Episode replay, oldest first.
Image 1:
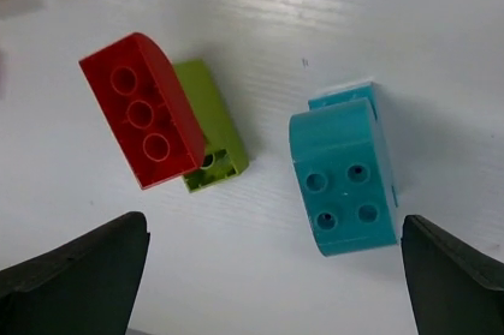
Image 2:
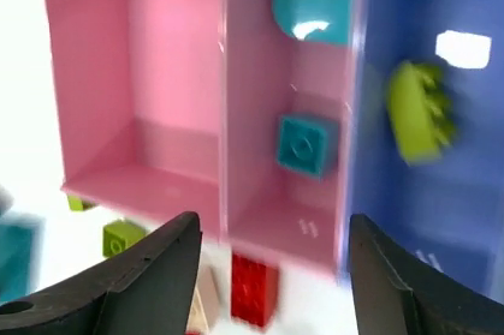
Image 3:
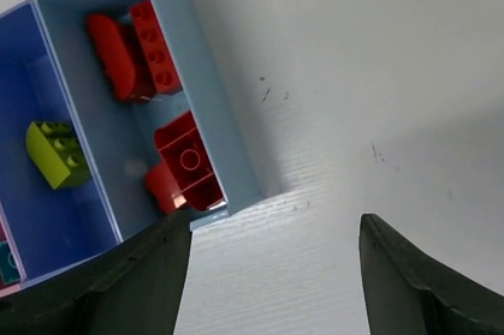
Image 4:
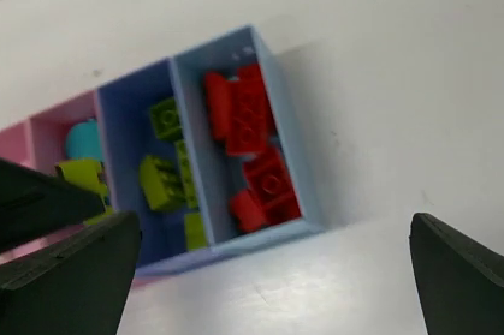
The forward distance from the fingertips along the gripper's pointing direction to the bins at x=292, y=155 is 0.165 m.
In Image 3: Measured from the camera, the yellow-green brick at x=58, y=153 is 0.331 m away.
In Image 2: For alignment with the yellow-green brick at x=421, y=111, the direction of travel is right.
